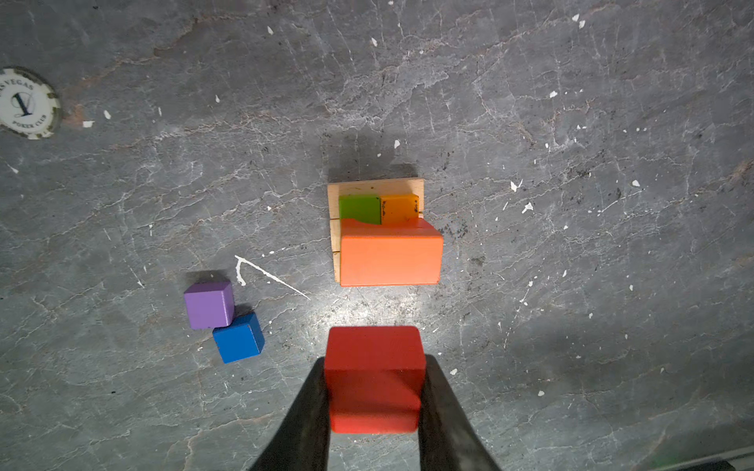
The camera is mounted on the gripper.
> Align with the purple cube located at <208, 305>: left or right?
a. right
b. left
b
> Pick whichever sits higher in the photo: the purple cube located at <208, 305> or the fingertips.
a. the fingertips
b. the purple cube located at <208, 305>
b
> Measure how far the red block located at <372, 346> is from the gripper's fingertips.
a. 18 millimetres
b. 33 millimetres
a
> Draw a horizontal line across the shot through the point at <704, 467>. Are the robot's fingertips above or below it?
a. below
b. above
b
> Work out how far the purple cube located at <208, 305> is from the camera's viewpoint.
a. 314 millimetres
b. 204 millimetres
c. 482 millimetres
b
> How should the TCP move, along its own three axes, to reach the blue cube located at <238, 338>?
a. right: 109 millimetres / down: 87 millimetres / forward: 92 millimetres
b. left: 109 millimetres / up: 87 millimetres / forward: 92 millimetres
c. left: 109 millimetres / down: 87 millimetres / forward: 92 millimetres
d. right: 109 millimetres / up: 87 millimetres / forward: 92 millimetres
c
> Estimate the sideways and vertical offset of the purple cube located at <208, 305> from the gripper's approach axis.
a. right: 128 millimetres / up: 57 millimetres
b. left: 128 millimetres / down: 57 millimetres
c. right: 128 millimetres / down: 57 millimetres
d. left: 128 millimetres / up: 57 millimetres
b
